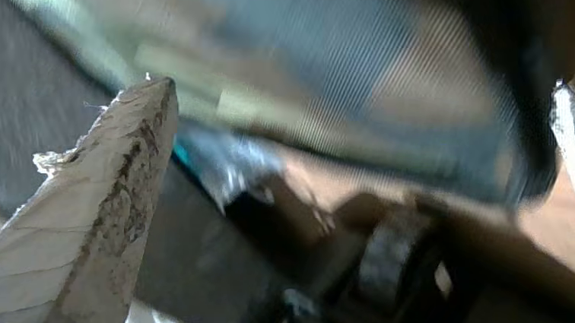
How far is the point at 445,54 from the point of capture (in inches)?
5.50

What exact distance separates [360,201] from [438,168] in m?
0.536

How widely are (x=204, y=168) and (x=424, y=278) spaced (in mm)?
424

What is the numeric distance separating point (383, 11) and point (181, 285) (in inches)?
33.25

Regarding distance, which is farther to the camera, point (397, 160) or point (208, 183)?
point (208, 183)

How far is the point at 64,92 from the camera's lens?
2.259 feet

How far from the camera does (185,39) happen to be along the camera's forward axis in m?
0.215

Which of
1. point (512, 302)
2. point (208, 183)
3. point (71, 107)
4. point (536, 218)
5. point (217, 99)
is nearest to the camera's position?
point (217, 99)

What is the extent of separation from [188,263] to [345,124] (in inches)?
30.00

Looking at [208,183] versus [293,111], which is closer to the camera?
[293,111]

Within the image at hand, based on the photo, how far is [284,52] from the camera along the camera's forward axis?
181mm

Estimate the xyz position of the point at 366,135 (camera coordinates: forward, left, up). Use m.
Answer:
(0.201, -0.033, 0.011)

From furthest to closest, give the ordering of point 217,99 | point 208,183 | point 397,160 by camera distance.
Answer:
point 208,183 > point 217,99 > point 397,160

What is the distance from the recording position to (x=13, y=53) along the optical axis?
2.092 ft

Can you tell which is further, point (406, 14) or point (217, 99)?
point (217, 99)

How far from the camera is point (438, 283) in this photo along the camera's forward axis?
58.1cm

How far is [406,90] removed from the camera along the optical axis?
163mm

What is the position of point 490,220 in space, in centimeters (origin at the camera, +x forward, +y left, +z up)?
(52.7, -22.3, -6.5)

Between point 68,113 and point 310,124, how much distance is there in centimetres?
57.5

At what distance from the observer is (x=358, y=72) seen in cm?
16.9

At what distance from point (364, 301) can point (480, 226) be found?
15.8 cm

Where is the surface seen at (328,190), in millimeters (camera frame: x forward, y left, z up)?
(771, -65, -45)

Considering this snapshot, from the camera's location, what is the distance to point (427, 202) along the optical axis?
586 millimetres
